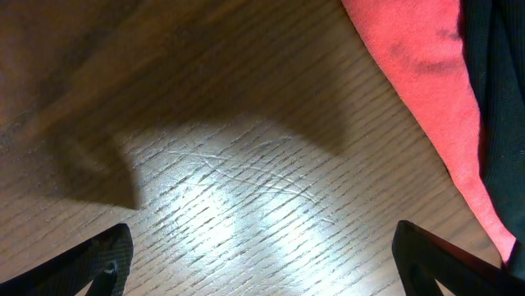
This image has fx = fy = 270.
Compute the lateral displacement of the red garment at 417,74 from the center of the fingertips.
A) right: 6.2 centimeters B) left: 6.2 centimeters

A)

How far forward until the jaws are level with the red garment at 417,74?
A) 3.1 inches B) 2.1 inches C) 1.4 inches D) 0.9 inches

C)

